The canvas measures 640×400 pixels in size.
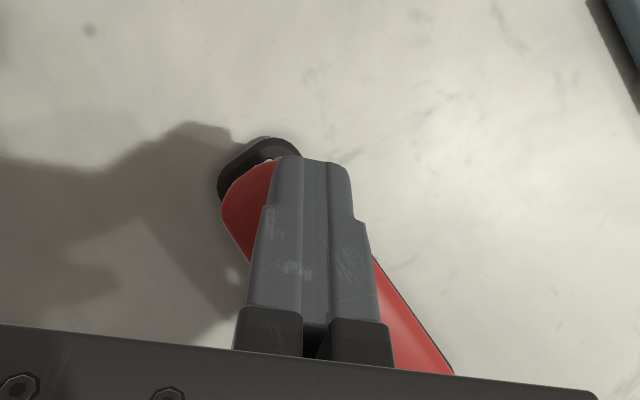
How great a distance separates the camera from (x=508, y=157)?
19.8 centimetres

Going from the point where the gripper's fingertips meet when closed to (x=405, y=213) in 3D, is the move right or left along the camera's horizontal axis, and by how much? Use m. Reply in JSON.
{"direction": "right", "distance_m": 0.044}

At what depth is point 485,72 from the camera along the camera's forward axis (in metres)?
0.189

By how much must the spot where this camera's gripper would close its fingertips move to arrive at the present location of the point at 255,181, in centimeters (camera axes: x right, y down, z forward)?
(-1.5, -0.9, 1.0)

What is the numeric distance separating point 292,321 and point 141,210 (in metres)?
0.126

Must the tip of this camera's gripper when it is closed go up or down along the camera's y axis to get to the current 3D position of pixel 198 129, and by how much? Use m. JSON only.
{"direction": "up", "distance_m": 0.031}

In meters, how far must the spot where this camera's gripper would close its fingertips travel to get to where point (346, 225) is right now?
0.033

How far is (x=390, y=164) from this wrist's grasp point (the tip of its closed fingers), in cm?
7.3

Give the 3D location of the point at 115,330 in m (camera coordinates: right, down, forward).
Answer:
(-0.088, 0.056, 0.190)

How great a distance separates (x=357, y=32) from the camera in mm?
179

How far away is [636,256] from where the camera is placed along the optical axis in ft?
0.712

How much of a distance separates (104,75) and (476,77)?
151 millimetres

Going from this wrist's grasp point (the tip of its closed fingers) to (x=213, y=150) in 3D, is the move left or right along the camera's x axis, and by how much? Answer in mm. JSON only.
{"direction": "left", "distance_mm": 38}

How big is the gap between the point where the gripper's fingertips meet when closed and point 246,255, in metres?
0.028

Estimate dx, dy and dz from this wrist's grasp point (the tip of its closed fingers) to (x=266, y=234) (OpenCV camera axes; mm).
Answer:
(-5, 5, -38)

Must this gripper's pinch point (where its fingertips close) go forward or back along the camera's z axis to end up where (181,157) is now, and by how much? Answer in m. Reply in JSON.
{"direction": "forward", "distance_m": 0.049}

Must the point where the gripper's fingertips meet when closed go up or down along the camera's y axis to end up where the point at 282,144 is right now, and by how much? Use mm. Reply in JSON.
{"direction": "up", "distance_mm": 25}

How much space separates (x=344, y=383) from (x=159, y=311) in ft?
0.483

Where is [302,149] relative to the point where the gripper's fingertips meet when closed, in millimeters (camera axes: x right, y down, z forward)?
(-2, -24, 54)

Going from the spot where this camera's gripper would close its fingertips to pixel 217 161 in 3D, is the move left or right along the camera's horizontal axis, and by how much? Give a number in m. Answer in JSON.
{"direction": "left", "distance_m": 0.036}
